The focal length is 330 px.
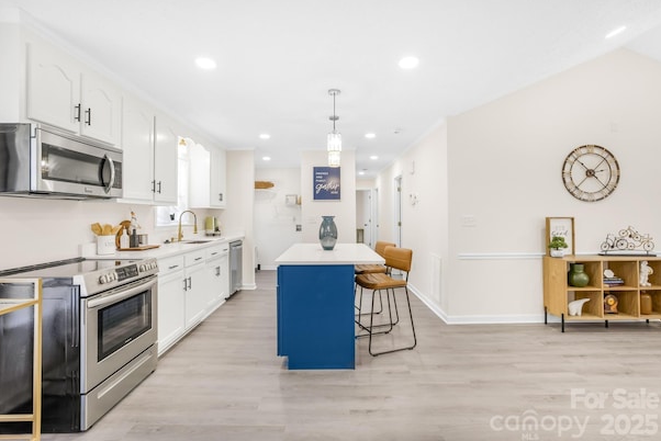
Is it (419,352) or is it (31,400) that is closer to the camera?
(31,400)

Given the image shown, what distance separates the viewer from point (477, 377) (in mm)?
2528

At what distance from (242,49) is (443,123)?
2.57 m

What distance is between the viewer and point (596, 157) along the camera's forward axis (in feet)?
12.5

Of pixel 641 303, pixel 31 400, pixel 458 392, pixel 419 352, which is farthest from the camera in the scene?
pixel 641 303

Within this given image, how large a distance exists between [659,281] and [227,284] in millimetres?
5280

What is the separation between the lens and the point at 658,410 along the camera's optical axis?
82.7 inches

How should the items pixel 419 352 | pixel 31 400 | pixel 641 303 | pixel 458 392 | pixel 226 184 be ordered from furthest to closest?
pixel 226 184
pixel 641 303
pixel 419 352
pixel 458 392
pixel 31 400

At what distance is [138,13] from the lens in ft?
6.51

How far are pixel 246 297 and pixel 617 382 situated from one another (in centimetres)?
431

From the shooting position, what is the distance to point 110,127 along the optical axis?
8.73 feet

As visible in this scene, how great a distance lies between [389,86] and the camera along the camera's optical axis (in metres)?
3.11

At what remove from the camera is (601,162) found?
3.82 meters

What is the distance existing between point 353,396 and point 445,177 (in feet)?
8.79

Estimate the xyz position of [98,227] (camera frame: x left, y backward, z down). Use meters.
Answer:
(1.95, -2.81, 0.06)

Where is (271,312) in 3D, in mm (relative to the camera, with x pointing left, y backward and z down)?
(764, -4347, 1192)

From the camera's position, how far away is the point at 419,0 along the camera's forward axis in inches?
74.5

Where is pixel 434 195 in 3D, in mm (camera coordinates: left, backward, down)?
(-1369, -4388, -326)

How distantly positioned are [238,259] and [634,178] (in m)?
5.35

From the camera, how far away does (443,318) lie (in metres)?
3.97

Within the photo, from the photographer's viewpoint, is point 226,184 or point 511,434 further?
point 226,184

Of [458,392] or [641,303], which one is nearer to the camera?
[458,392]

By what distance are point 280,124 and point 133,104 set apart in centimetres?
174
